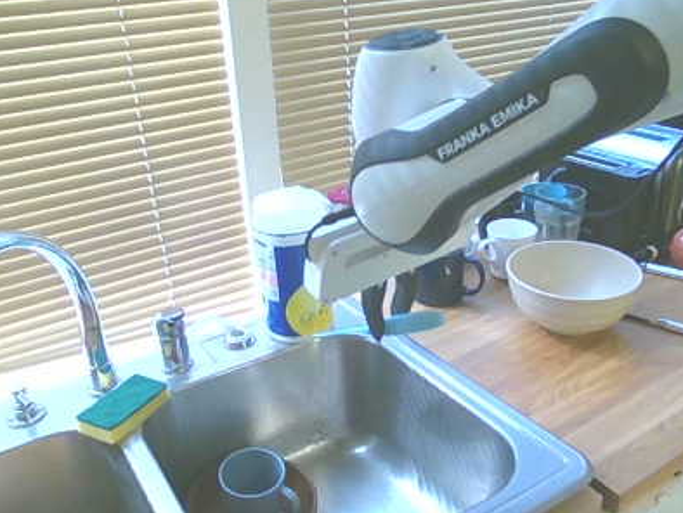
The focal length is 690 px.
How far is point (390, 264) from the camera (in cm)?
71.4
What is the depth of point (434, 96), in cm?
58.0
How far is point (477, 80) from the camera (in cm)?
57.9
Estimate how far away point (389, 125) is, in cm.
59.8
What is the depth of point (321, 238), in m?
0.66
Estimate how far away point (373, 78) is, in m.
0.59
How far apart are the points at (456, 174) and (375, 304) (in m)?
0.29
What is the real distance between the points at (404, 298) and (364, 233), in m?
0.13
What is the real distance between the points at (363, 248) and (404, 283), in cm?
9.3
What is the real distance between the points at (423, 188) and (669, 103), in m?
0.17
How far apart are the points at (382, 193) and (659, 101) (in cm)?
19.5
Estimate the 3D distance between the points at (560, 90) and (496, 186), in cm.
7.8
